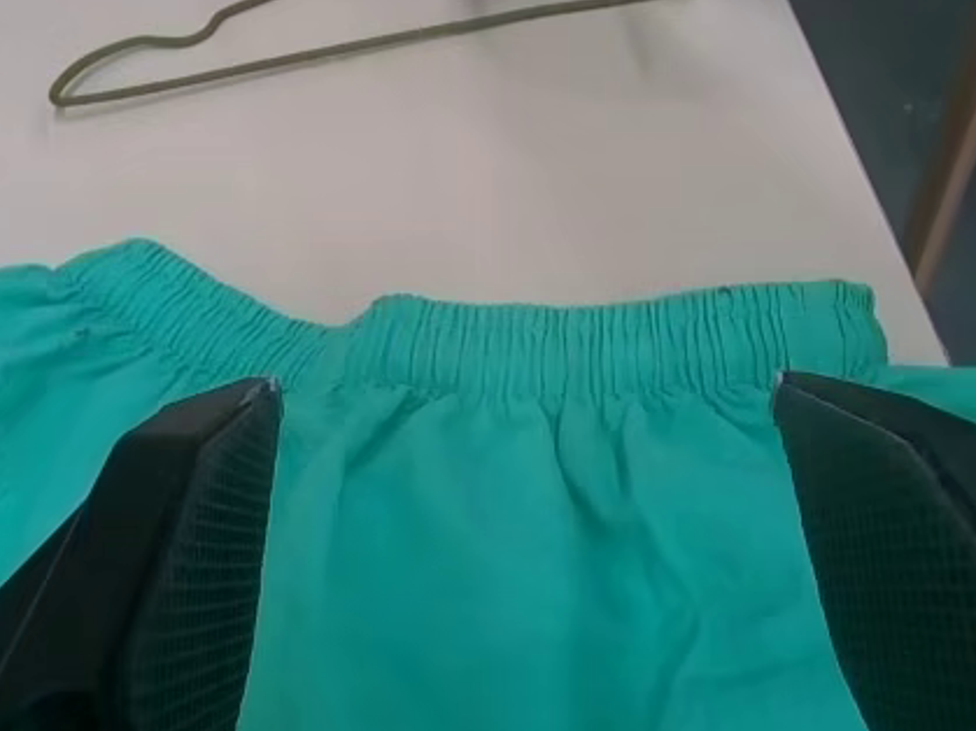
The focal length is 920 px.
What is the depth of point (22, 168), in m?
0.347
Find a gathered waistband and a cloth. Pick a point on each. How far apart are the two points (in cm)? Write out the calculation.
Gathered waistband: at (706, 341), depth ~ 21.3 cm
Cloth: at (541, 646), depth ~ 18.1 cm
Offset in the image plane ~ 7.2 cm
Depth offset = 21.3 - 18.1 = 3.2 cm
Distance = sqrt(offset in the image plane**2 + depth offset**2) = sqrt(7.2**2 + 3.2**2) = 7.9 cm
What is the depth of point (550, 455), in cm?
20.6
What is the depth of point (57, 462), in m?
0.225
